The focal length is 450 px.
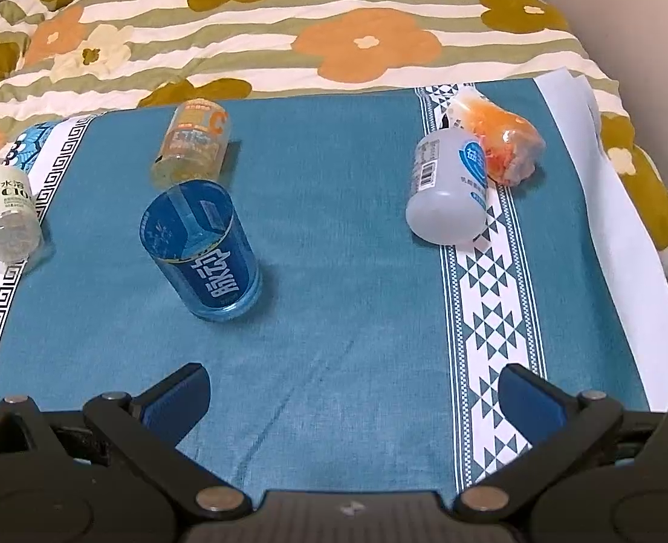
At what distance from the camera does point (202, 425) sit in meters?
0.287

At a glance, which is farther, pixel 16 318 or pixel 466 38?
pixel 466 38

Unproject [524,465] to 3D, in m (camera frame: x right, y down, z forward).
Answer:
(0.030, 0.031, 0.063)

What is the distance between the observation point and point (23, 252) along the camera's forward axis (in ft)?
1.188

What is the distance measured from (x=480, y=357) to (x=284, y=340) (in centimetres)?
13.8

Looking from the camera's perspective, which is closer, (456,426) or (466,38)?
(456,426)

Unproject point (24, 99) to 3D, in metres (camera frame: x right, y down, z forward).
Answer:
(-0.755, -0.411, 0.845)

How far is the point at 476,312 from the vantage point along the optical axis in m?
0.316

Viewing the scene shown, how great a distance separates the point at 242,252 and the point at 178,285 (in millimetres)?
49

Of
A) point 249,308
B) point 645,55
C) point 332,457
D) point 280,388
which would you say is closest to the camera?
point 332,457

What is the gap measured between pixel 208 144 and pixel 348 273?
15.9 centimetres

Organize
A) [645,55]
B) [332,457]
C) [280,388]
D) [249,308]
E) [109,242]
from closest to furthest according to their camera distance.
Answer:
[332,457]
[280,388]
[249,308]
[109,242]
[645,55]

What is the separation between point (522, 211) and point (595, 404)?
30.8 cm

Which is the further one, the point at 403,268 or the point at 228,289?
the point at 403,268

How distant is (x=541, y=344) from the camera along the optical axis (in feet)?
0.976

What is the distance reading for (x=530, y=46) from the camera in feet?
2.432

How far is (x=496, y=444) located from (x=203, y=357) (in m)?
0.212

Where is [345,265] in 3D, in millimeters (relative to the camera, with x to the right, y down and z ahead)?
(9, -4, 344)

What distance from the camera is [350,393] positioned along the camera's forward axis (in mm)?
294

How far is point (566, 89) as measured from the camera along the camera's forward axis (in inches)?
16.31

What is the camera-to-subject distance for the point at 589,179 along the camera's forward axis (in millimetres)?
335

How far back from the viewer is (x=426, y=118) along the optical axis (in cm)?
42.4

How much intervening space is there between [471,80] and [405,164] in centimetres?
43.6
